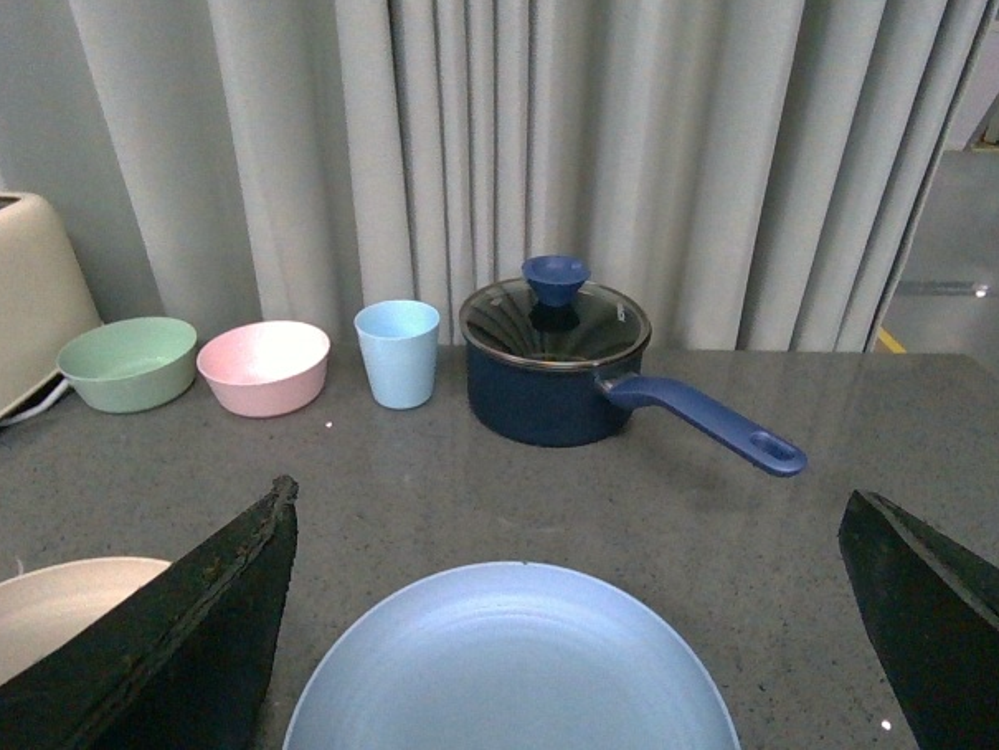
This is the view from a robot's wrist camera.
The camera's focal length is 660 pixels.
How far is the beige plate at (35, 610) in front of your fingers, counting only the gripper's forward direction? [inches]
7.3 in
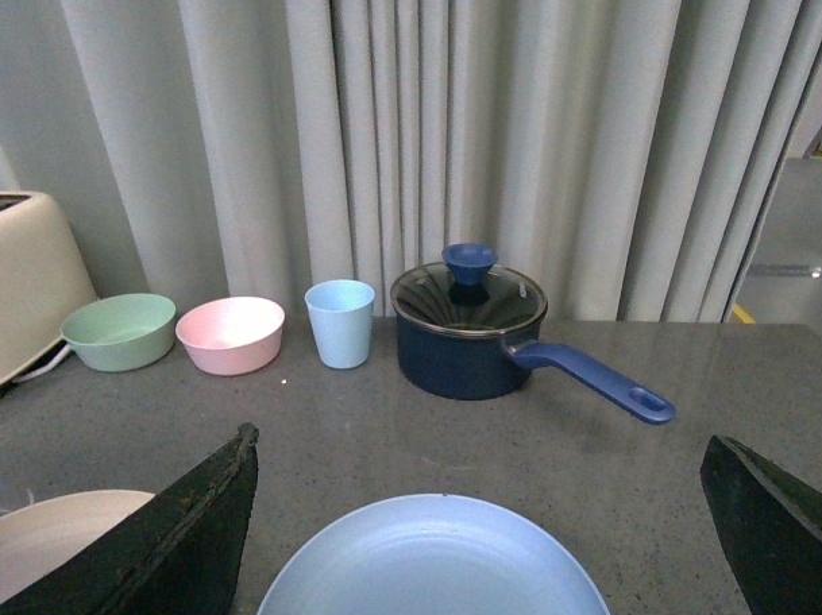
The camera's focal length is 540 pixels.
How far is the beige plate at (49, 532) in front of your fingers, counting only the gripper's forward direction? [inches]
7.3 in
